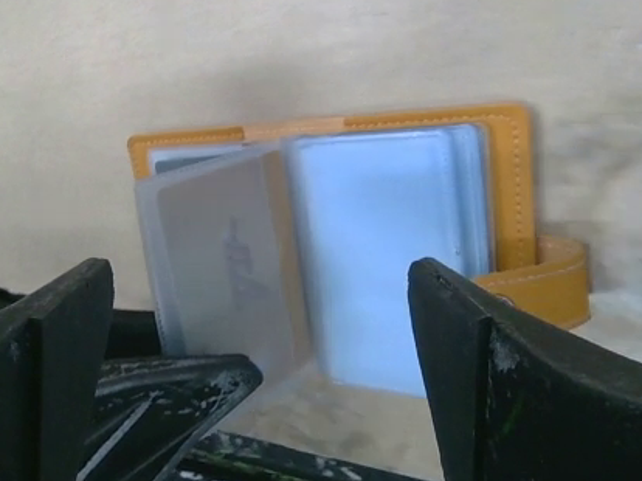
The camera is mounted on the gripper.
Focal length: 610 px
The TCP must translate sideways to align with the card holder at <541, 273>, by eight centimetres to the right.
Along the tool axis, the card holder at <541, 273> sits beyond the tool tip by one centimetre.
